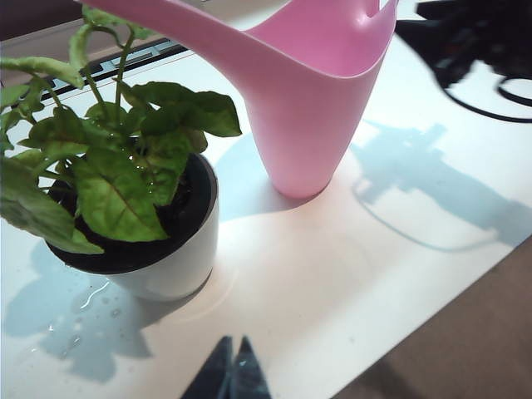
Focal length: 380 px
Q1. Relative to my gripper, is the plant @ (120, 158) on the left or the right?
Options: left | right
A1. left

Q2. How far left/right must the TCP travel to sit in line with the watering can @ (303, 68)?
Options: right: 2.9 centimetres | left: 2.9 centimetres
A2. right: 2.9 centimetres

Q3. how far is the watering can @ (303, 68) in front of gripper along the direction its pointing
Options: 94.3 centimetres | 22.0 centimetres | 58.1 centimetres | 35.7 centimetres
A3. 22.0 centimetres

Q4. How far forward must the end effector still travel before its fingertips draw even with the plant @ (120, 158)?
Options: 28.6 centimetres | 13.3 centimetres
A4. 13.3 centimetres

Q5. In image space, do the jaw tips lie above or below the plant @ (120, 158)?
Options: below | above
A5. below

